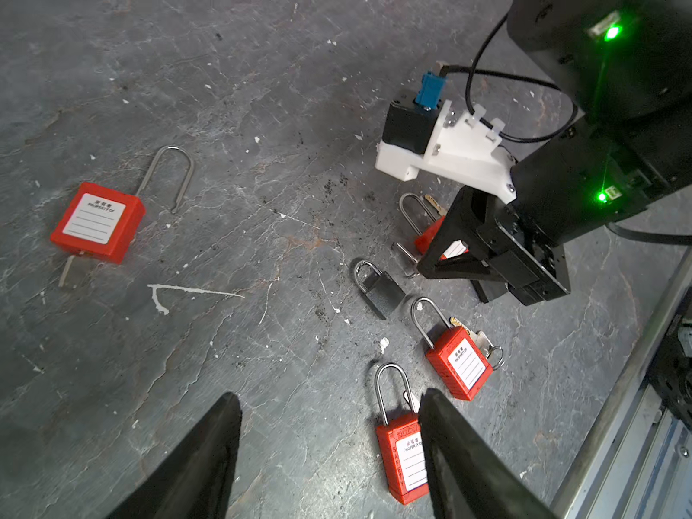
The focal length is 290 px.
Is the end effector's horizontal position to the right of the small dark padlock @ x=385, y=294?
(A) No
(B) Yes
A
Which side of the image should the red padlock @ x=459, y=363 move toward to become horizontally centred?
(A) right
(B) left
B
